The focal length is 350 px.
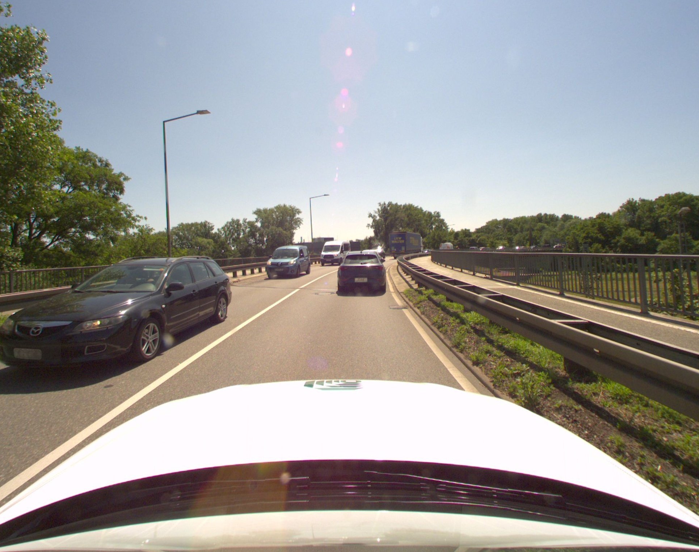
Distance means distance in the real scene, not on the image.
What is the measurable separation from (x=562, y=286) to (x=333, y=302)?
578cm

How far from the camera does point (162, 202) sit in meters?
17.2

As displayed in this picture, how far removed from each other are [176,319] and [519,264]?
31.5 ft

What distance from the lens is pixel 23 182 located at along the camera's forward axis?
9063 millimetres

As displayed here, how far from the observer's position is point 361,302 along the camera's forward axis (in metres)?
10.1

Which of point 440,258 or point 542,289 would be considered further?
point 440,258

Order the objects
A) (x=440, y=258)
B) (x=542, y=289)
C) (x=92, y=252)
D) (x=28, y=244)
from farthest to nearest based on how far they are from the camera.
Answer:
(x=440, y=258) → (x=92, y=252) → (x=28, y=244) → (x=542, y=289)

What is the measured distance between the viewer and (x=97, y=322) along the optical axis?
4.53m

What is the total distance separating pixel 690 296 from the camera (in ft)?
21.6

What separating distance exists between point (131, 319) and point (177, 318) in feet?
2.86

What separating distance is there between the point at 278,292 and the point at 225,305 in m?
5.21

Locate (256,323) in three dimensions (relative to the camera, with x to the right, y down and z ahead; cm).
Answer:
(-199, 98, 740)

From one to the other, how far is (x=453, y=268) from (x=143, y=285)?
1716 cm

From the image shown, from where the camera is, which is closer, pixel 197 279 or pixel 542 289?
pixel 197 279

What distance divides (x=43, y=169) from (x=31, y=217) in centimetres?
649

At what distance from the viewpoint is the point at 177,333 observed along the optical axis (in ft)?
18.6

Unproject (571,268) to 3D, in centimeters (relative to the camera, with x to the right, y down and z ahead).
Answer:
(494, -20, 825)

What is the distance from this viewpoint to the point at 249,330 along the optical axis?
22.1ft

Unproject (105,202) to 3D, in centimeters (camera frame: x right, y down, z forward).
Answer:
(-1143, -338, 1548)

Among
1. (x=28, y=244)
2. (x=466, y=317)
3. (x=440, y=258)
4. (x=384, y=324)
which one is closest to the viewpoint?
(x=466, y=317)

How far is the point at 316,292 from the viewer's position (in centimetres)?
1303

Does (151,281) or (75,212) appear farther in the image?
(75,212)

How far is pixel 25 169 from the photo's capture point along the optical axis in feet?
30.7
